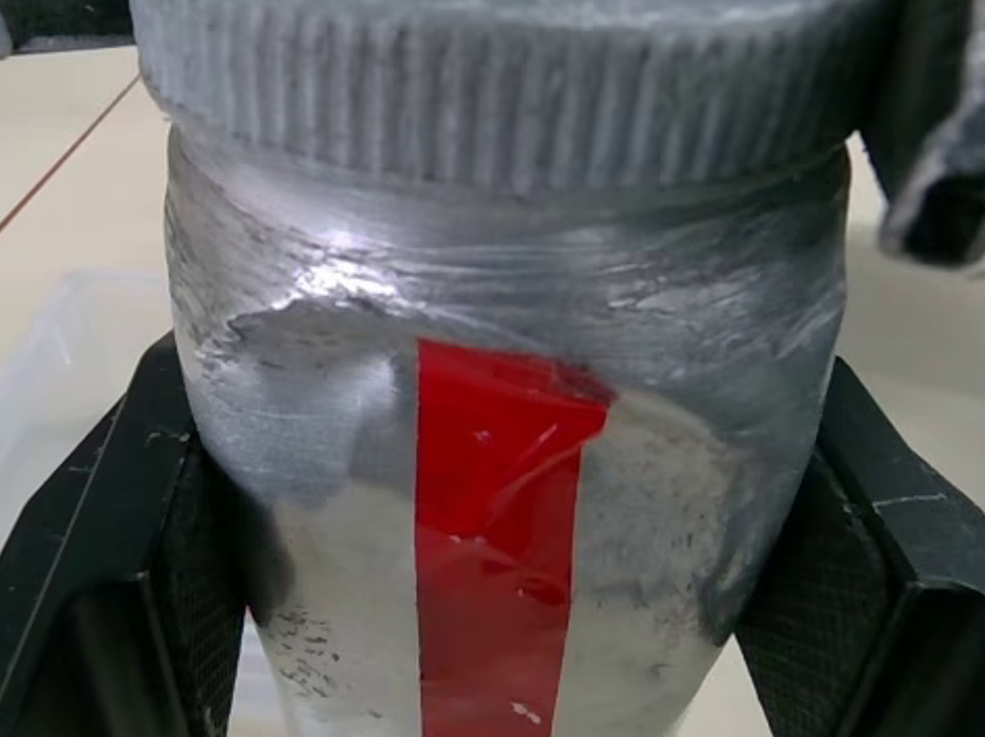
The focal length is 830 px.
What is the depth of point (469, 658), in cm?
6.5
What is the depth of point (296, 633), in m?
0.071
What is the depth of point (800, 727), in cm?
6.6
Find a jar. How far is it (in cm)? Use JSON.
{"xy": [496, 454], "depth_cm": 5.4}
